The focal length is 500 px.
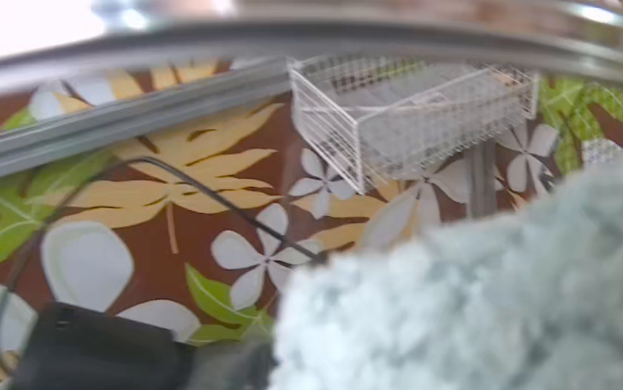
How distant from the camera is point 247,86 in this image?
0.610 m

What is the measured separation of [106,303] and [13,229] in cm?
11.9

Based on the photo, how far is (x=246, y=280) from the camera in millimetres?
717

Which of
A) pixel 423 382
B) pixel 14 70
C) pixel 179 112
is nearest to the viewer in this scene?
pixel 423 382

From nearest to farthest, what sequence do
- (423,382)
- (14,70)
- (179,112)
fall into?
(423,382)
(14,70)
(179,112)

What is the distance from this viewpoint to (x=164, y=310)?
2.231 ft

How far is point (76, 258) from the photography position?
2.034 feet

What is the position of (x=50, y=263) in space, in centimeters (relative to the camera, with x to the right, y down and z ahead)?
(-26.6, 7.3, 61.1)

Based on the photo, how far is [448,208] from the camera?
0.838 m

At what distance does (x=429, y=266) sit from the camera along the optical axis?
54 mm

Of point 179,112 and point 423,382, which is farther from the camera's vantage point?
point 179,112

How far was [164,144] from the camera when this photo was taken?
2.029ft

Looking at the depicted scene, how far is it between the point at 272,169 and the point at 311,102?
12.2cm

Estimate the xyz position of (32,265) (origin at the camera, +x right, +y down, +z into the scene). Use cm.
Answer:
(-27.9, 7.4, 60.4)

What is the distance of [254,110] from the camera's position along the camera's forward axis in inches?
25.51

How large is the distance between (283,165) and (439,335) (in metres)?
0.638

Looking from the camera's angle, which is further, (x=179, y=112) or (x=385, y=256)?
(x=179, y=112)

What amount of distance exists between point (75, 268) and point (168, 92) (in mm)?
209

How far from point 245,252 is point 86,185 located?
0.194 meters

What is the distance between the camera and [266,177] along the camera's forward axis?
2.242 ft

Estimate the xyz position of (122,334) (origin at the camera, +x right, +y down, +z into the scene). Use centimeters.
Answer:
(-8.6, 6.3, 26.1)

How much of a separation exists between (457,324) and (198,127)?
1.963 feet

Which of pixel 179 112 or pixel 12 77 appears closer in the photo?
pixel 12 77
